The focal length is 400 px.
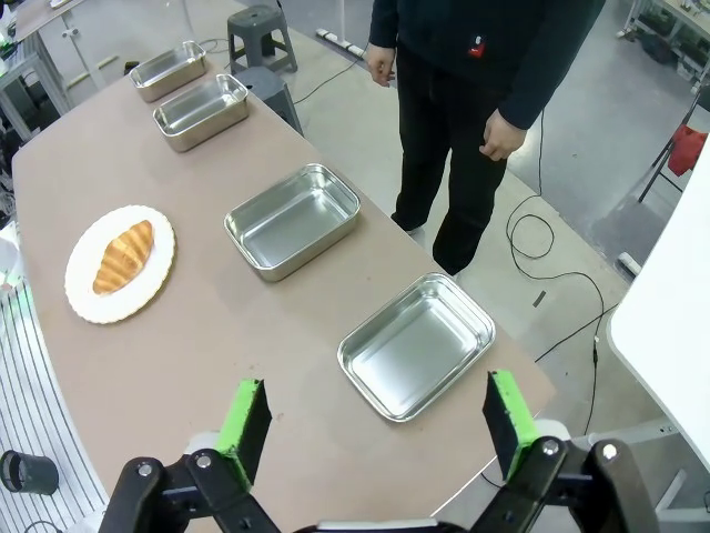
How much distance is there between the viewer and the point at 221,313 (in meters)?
0.563

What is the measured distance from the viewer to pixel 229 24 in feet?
6.277

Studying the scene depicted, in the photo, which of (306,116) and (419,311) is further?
(306,116)

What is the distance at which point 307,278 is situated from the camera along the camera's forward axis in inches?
23.16

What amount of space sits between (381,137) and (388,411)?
1744 mm

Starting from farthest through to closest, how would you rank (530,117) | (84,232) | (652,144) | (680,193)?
(652,144)
(680,193)
(530,117)
(84,232)

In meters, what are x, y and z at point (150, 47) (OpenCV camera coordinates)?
(-1.607, -1.775, 2.492)

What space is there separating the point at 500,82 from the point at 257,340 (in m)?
0.677

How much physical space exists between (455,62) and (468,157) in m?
0.296

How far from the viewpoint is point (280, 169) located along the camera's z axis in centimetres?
68.9

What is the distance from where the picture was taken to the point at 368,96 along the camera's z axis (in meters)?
2.158

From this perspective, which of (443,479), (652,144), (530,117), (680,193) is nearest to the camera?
(443,479)

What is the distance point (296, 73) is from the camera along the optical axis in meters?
2.280

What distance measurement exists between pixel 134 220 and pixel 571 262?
5.492 feet

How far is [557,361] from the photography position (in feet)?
4.622

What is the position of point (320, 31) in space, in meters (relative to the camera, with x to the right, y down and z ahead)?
(-0.254, -1.720, 2.481)

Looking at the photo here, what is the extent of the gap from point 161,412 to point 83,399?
0.147m

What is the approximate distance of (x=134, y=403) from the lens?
1.630 ft

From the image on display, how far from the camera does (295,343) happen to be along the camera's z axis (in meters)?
0.541

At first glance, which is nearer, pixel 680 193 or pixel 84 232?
pixel 84 232

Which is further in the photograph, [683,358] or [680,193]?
[680,193]

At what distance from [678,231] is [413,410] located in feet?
2.192

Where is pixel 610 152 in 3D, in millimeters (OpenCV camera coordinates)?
(1493, -712, 1945)
